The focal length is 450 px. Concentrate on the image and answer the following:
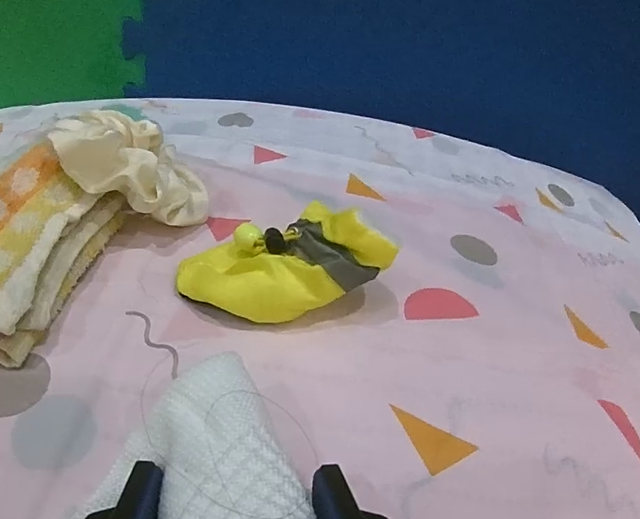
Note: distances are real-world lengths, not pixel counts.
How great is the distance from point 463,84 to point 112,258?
37.2 cm

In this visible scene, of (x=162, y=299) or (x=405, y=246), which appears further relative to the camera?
(x=405, y=246)

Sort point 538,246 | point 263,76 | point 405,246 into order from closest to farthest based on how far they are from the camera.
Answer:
point 405,246, point 538,246, point 263,76

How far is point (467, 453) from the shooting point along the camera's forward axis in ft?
0.477

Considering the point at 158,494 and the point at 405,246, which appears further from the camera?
the point at 405,246

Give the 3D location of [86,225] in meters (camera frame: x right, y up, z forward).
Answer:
(-0.106, 0.019, 0.187)

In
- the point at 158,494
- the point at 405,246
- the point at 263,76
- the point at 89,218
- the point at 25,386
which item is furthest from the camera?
the point at 263,76

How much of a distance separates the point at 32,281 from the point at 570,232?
1.215 ft

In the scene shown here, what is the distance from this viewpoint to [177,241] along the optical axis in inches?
8.66

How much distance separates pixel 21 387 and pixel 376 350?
14.0 centimetres

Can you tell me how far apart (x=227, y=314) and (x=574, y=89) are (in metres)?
0.445

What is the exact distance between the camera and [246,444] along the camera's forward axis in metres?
0.101

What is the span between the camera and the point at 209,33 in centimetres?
39.3

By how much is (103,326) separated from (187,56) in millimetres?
339

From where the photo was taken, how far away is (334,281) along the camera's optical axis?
17.3 cm

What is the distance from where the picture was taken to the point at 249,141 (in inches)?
13.49

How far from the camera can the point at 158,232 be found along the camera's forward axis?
0.735 feet

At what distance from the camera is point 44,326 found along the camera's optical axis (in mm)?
148

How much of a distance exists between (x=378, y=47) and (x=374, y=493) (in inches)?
15.46

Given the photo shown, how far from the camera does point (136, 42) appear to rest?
1.300 feet

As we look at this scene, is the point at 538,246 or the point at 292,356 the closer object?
the point at 292,356

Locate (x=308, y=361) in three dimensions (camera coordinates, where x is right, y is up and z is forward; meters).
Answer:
(-0.004, -0.039, 0.168)

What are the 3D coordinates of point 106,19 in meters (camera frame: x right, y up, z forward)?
(-0.198, 0.262, 0.379)
